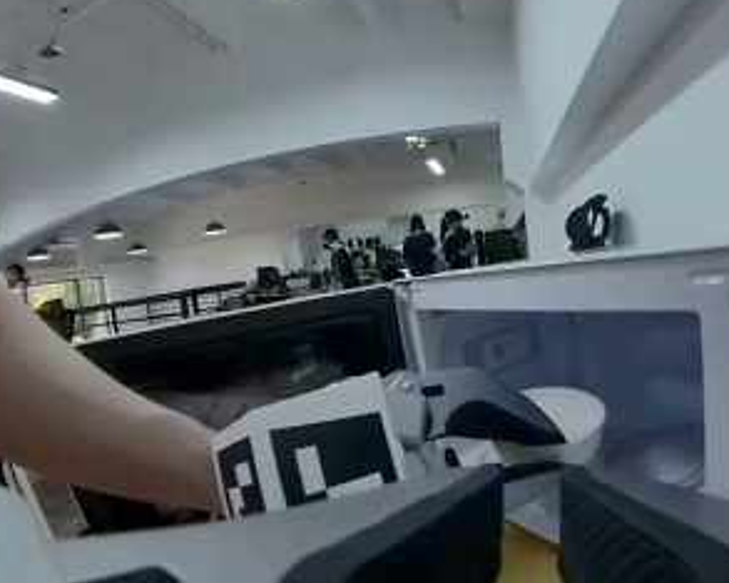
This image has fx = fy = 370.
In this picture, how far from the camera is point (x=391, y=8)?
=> ~298.7 centimeters
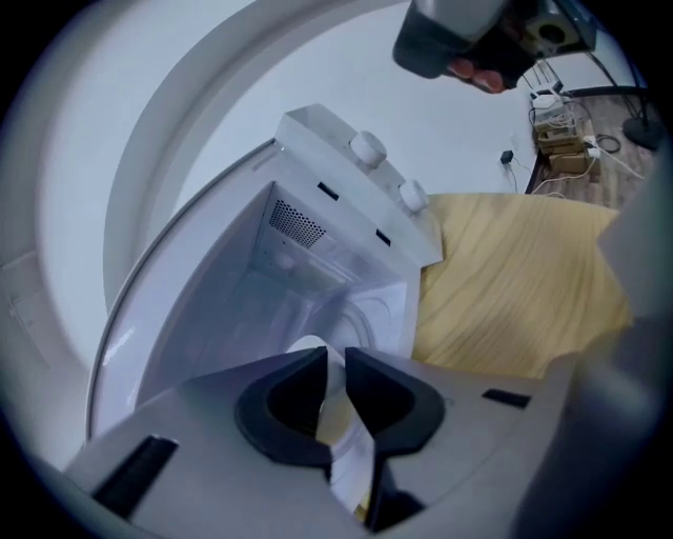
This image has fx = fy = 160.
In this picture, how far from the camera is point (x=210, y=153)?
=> ~35.2 centimeters
